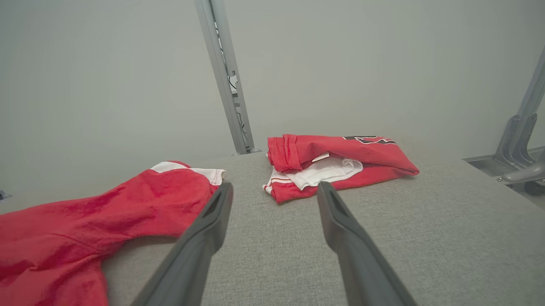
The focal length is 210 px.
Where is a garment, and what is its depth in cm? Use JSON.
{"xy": [298, 152], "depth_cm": 32.0}
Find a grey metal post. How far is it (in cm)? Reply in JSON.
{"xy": [230, 111], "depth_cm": 68.1}
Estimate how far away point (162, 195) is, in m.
0.29
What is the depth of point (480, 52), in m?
0.61
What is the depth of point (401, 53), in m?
0.61
